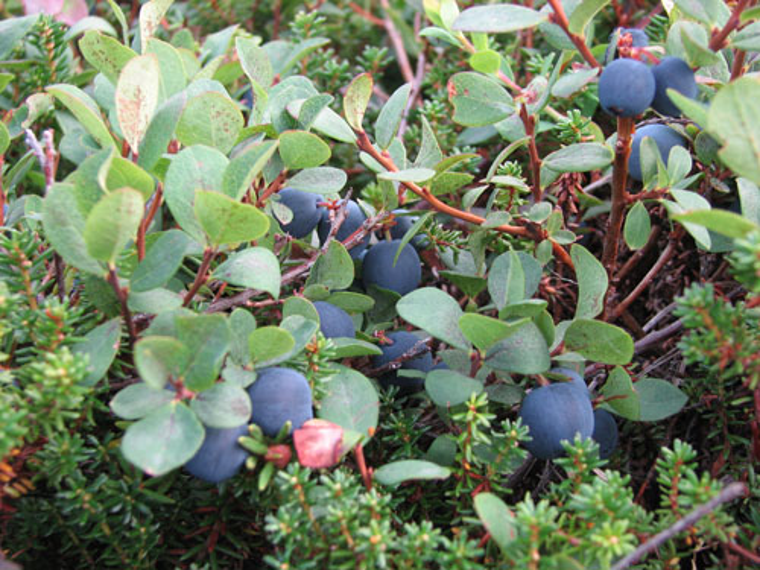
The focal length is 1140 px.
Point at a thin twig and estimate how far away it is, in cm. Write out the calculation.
Pixel: (453, 210)
Endpoints: (357, 143), (572, 263)
Size in the image = √((572 - 357)² + (263 - 143)²) = 246 px
True size ≈ 3.6 cm
Depth = focal length · true size / size in the image = 1140 · 3.6 / 246 = 16.7 cm
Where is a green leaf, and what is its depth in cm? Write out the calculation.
Pixel: (137, 98)
Endpoints: (133, 151), (143, 55)
Size in the image = √((143 - 133)² + (151 - 55)²) = 97 px
True size ≈ 1.3 cm
Depth = focal length · true size / size in the image = 1140 · 1.3 / 97 = 15.3 cm
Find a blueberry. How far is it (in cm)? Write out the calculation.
Pixel: (555, 418)
Endpoints: (528, 449), (579, 389)
Size in the image = √((579 - 528)² + (449 - 389)²) = 79 px
True size ≈ 1.0 cm
Depth = focal length · true size / size in the image = 1140 · 1.0 / 79 = 14.4 cm
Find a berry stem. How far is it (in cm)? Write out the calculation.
Pixel: (617, 193)
Endpoints: (608, 297), (627, 117)
Size in the image = √((627 - 608)² + (297 - 117)²) = 181 px
True size ≈ 2.6 cm
Depth = focal length · true size / size in the image = 1140 · 2.6 / 181 = 16.4 cm
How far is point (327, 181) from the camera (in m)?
0.167
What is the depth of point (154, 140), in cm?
15.0
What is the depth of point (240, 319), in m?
0.146
